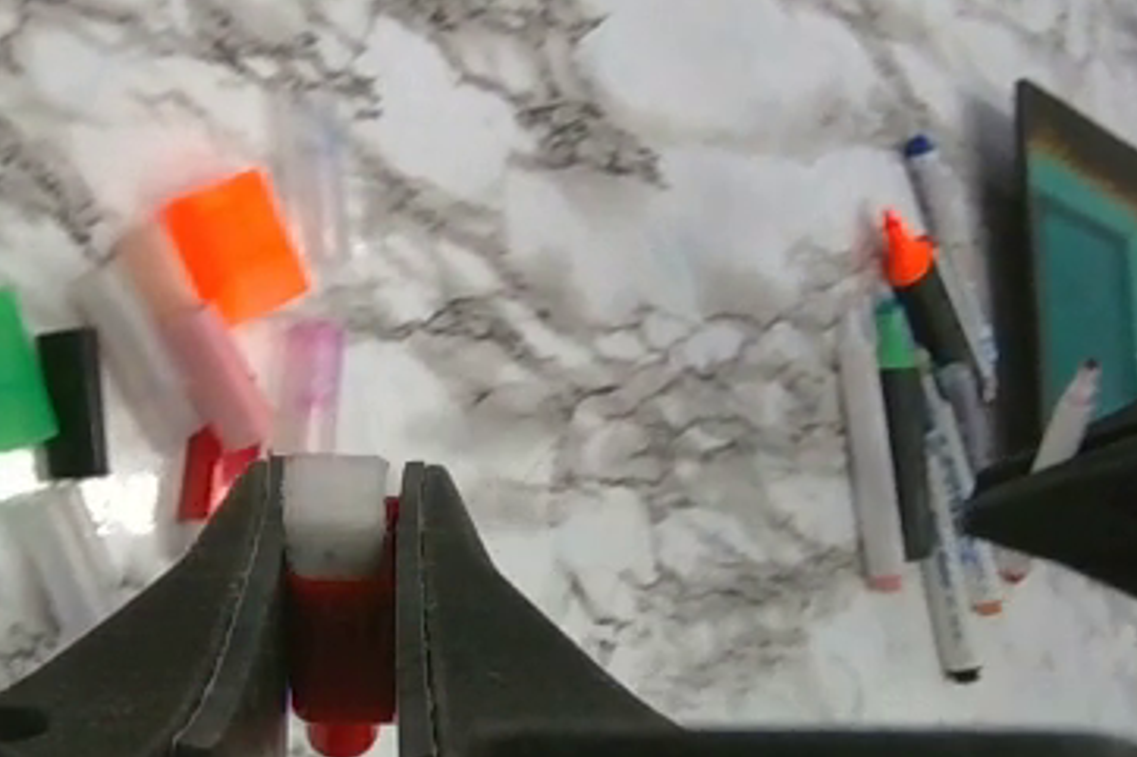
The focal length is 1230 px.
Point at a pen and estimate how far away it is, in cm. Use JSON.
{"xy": [871, 463], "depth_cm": 45.4}
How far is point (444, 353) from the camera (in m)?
0.325
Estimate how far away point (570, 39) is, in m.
0.376
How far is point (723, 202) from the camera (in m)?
0.422
